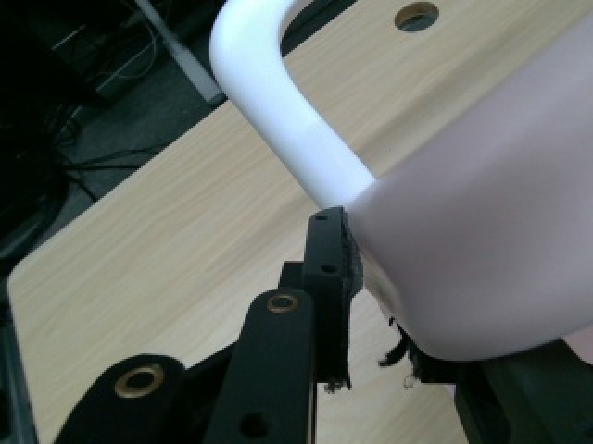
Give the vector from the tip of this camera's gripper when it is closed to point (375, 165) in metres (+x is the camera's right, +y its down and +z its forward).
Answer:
(0.054, -0.059, 0.260)

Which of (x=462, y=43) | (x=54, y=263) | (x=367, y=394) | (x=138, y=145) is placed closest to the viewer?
(x=367, y=394)

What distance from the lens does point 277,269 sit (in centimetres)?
36.1

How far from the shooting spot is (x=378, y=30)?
0.45 m

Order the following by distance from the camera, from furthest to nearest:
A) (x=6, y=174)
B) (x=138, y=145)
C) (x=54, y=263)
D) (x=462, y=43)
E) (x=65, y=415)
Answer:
(x=138, y=145) → (x=6, y=174) → (x=54, y=263) → (x=462, y=43) → (x=65, y=415)

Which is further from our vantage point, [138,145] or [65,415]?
[138,145]

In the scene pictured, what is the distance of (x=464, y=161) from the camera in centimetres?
6.0

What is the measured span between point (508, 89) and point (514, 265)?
27 mm

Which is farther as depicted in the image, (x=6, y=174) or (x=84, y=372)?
(x=6, y=174)

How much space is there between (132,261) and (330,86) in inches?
11.01

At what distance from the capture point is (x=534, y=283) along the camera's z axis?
58mm

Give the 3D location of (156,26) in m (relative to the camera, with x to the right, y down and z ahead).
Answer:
(-0.506, -0.715, 1.504)

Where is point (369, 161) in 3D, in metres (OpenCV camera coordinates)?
(0.070, -0.057, 0.375)

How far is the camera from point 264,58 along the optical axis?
5.45 inches

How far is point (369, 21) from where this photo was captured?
46.5 centimetres

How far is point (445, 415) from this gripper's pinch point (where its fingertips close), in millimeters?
213

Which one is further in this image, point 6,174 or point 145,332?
point 6,174

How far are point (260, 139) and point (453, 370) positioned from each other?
388 mm

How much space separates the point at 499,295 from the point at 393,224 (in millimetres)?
20

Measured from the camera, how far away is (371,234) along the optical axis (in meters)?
0.07

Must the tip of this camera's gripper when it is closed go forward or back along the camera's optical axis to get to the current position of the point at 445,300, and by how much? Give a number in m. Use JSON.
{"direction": "back", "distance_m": 0.045}

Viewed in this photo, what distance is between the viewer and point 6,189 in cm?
138.1

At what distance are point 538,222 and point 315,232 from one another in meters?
0.05

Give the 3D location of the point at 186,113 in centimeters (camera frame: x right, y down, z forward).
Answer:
(-39.8, -39.6, 150.1)

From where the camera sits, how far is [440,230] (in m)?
0.06

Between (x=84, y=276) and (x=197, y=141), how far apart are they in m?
0.19

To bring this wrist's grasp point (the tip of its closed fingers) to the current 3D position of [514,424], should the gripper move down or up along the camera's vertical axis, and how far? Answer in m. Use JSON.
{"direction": "down", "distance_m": 0.022}
